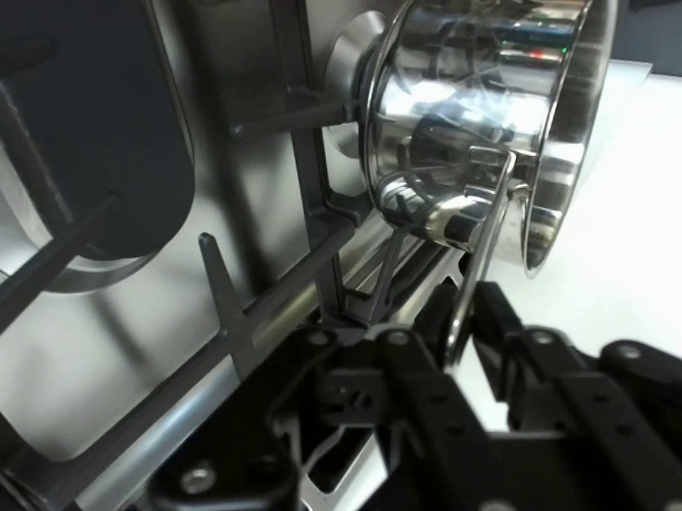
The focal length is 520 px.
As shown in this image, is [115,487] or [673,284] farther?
[673,284]

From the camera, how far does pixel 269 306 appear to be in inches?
10.90

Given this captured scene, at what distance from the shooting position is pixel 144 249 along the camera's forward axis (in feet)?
0.834

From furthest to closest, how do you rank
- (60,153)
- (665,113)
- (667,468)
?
(665,113), (60,153), (667,468)

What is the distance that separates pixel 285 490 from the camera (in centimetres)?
8.7

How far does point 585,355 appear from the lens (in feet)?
0.417

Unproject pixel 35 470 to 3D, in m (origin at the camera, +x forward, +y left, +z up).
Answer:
(0.206, 0.118, -0.083)

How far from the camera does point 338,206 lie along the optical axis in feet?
1.078

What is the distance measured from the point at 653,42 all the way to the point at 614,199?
18.39 inches

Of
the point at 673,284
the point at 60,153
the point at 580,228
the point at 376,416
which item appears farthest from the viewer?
the point at 580,228

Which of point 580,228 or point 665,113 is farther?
point 665,113

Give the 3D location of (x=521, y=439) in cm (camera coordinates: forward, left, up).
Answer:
(9.3, -3.3, -3.3)

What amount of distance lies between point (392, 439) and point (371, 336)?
0.026 meters

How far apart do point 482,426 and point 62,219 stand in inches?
7.82

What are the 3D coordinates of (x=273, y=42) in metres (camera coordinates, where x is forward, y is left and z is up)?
(0.310, 0.040, 0.126)

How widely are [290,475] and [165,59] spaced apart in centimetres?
20.5

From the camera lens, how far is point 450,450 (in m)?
0.081

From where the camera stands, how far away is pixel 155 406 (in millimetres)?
230

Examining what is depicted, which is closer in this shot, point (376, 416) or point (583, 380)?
point (583, 380)

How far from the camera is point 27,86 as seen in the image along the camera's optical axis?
192mm

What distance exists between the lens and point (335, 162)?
38.5 centimetres

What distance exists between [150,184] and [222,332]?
0.255 feet

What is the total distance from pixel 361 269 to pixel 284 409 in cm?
34.2
